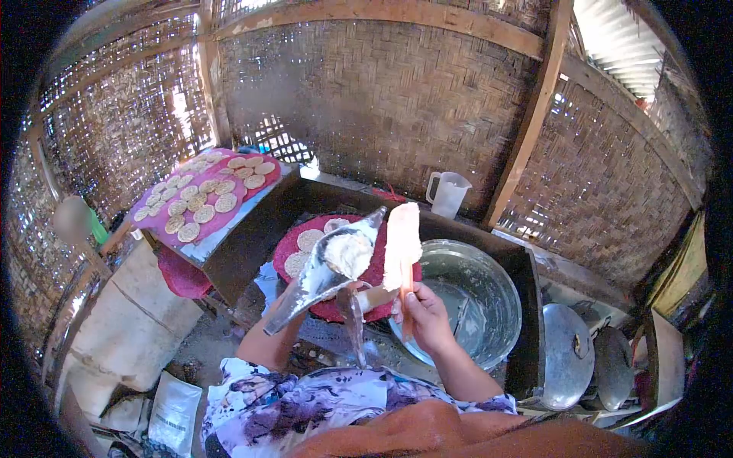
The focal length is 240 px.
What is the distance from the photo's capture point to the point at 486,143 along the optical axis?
0.708 metres

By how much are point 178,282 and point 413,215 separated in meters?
0.927

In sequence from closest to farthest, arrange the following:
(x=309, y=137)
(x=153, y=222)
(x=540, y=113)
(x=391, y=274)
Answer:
(x=391, y=274), (x=540, y=113), (x=153, y=222), (x=309, y=137)

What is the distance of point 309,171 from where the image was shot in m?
1.090

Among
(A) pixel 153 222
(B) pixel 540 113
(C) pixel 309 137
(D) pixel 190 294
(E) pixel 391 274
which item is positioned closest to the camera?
(E) pixel 391 274

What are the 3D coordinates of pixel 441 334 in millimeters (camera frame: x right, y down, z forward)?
(107, 150, 301)

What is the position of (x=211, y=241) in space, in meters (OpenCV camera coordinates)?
(-0.437, 0.030, 0.556)

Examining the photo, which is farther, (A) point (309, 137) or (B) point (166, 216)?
(A) point (309, 137)

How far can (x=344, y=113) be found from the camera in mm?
846

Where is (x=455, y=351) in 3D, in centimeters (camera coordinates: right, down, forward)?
(13.5, 18.4, 30.3)

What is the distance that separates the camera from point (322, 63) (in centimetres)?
71.8

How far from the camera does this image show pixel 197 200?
64.7 cm

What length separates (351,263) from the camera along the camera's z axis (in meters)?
0.288

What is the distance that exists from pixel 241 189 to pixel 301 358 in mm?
572

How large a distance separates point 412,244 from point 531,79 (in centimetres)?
68.6

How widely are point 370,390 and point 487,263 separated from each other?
0.581 m

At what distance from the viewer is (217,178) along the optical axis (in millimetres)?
732

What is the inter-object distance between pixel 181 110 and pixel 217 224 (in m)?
0.865

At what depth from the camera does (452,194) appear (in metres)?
0.834

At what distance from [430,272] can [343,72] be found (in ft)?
2.646

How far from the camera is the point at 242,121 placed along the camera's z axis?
1.082 metres

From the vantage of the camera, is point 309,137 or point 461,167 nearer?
point 461,167
